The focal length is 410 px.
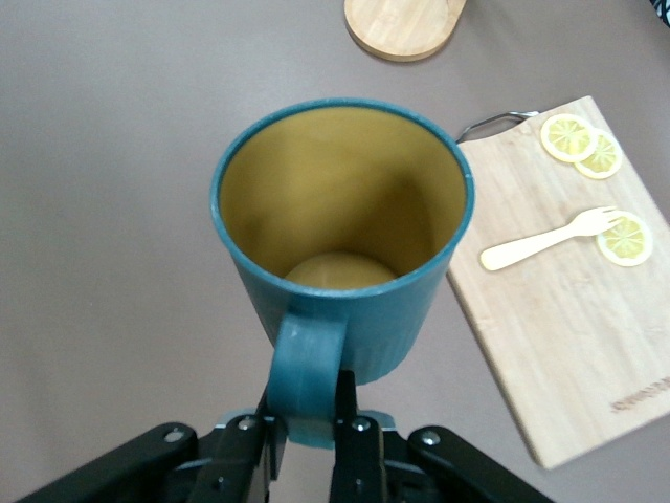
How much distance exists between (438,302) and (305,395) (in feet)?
1.061

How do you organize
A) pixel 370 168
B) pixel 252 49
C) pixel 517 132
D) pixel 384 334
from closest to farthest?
1. pixel 384 334
2. pixel 370 168
3. pixel 517 132
4. pixel 252 49

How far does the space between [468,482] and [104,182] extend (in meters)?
0.468

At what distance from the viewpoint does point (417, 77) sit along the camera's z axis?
478 mm

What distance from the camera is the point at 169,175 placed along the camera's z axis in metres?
0.443

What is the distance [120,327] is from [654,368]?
20.95 inches

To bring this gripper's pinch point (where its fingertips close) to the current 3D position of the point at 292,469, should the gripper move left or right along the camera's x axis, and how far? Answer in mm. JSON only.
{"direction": "left", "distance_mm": 33}

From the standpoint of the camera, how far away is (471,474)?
9.6 cm

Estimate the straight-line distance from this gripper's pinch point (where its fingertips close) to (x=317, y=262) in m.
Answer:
0.076

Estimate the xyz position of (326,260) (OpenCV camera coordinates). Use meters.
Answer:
(-0.006, 0.002, 0.213)

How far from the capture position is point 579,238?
421mm

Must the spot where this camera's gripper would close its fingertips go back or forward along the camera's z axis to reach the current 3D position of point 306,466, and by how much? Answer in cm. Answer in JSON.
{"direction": "forward", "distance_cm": 21.6}

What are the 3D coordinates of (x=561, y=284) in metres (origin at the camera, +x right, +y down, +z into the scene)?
(0.228, 0.029, 0.411)

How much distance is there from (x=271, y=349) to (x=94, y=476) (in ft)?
1.028

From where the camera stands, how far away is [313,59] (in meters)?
0.480

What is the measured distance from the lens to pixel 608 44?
1.621ft

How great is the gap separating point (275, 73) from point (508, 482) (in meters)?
0.479

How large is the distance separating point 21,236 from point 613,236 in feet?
2.041

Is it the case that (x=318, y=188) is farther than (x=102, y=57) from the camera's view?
No

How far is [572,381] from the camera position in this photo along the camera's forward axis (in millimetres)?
392

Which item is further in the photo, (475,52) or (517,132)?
(475,52)

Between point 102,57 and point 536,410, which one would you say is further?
point 102,57

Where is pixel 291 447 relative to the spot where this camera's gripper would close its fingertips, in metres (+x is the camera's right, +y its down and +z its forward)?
(-0.034, 0.120, 0.219)

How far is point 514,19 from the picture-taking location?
500 mm

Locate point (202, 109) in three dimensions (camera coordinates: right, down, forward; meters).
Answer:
(-0.155, -0.167, 0.462)

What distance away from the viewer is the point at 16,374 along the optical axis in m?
0.393

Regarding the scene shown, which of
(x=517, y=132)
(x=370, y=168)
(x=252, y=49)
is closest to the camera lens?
(x=370, y=168)
